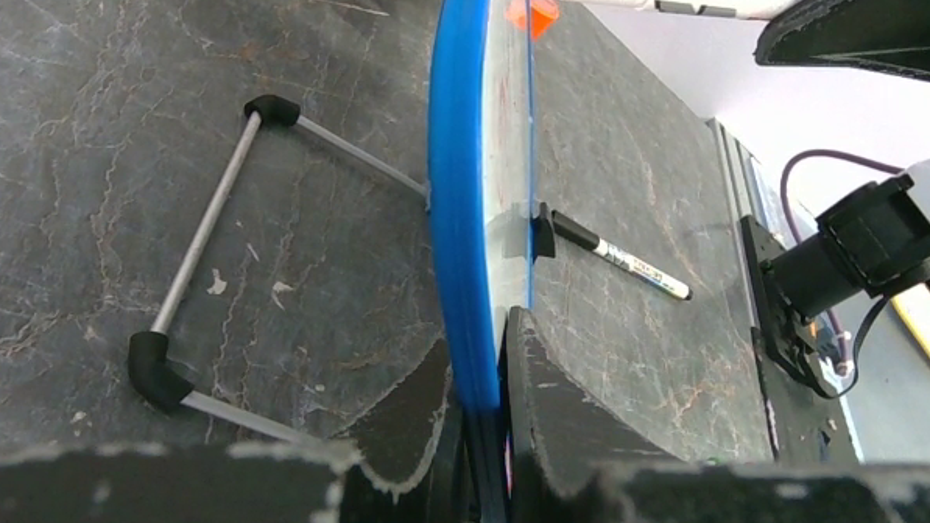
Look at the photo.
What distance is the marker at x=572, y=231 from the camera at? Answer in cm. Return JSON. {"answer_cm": 42.4}
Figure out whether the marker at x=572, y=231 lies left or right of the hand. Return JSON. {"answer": "right"}
